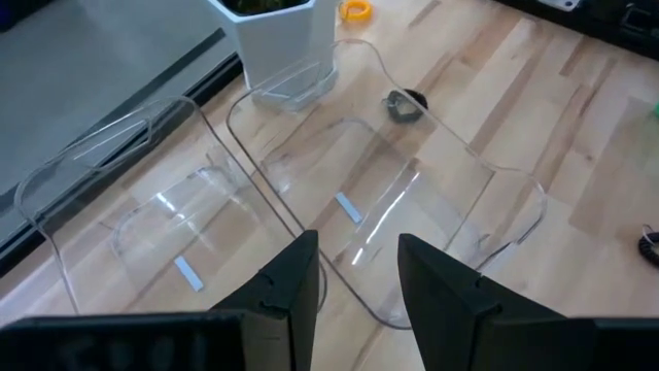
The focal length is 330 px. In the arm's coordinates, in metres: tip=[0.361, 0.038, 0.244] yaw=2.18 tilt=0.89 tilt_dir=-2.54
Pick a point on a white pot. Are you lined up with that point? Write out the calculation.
White pot: at (275, 37)
Spot straight below the gripper: (339, 340)
Offset right in the picture: about -0.068 m
Offset up in the picture: about 0.269 m
Picture right, in the arm's axes = (cos(yaw), sin(yaw)) = (cos(2.18), sin(2.18)) = (-0.572, 0.820)
Picture up, in the arm's axes = (-sin(yaw), cos(yaw)) = (-0.820, -0.572)
Move = offset right * picture right + offset up * picture up = -0.068 * (-0.572, 0.820) + 0.269 * (-0.820, -0.572) = (-0.182, -0.210) m
Goal = tip + move = (0.361, 0.038) + (-0.182, -0.210) = (0.179, -0.172) m
Length of the move = sqrt((-0.182)^2 + (-0.210)^2) = 0.278 m
Lined up (within 0.02 m)? 0.278 >= 0.02, so no
